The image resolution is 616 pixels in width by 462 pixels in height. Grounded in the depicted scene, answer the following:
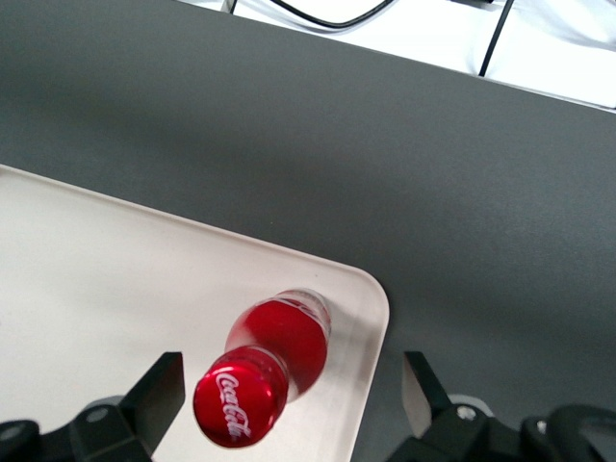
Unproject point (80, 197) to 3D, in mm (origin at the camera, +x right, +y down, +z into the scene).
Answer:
(-203, -30, 322)

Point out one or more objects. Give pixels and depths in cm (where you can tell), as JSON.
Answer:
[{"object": "cream-pink tray", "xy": [115, 279], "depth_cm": 31.2}, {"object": "coke bottle", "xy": [274, 351]}]

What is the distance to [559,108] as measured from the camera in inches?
12.27

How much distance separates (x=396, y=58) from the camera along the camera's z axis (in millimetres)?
322

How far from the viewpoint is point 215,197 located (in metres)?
0.316

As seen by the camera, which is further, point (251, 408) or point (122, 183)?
point (122, 183)

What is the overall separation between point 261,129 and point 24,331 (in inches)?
10.39

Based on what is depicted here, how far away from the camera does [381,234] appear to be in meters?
0.307

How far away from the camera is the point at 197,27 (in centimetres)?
33.3

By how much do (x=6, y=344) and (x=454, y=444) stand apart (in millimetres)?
371

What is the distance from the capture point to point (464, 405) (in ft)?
0.319

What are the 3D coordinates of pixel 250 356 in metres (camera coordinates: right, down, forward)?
(-0.020, 0.040, 0.119)

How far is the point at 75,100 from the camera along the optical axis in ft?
1.083

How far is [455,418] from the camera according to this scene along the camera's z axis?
0.092 m

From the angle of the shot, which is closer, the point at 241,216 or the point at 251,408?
the point at 251,408

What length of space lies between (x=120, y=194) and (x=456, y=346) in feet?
1.012

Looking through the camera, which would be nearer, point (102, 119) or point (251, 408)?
point (251, 408)

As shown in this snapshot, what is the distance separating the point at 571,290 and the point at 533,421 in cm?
25.6
